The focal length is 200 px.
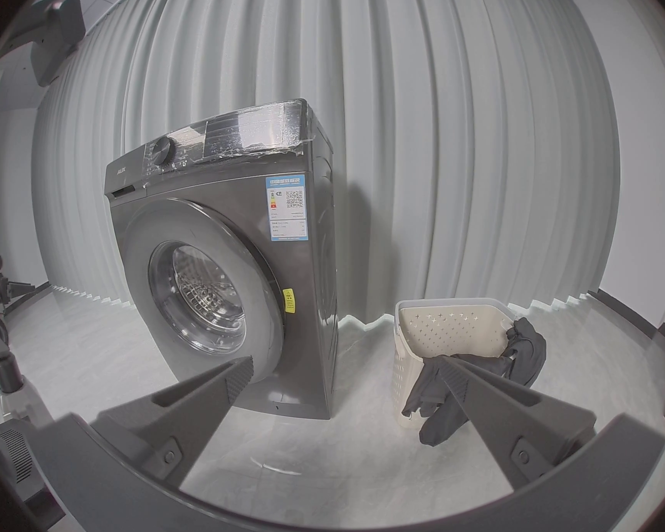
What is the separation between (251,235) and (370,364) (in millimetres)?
711

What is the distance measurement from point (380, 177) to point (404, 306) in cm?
51.8

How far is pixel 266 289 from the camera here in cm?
32.6

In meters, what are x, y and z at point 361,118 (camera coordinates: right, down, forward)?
(0.112, -0.599, 0.694)

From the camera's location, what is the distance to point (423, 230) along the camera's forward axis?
32.05 inches

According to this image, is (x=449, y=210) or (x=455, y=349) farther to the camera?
(x=449, y=210)

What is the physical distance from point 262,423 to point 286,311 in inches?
18.76

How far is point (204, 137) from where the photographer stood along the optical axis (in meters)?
0.282

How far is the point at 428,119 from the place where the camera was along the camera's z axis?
0.639m

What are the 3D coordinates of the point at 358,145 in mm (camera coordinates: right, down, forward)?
(104, -498, 743)

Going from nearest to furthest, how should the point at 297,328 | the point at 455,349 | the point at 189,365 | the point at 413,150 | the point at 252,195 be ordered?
the point at 252,195
the point at 297,328
the point at 189,365
the point at 455,349
the point at 413,150

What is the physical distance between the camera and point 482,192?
76.4cm

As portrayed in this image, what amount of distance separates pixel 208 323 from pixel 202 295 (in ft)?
0.298

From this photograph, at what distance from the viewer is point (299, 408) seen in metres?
0.530

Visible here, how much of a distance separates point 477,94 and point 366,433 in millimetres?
1445

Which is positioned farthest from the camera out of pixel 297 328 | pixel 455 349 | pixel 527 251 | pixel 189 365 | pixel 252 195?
pixel 527 251

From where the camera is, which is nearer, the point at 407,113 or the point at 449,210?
the point at 407,113

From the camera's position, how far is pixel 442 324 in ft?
1.989

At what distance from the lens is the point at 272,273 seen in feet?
1.215

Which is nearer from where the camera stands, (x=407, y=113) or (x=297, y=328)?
(x=297, y=328)

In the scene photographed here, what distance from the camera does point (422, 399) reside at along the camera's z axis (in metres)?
0.354

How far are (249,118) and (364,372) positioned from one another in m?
0.863

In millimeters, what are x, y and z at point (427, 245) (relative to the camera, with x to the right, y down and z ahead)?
(419, -91, 829)
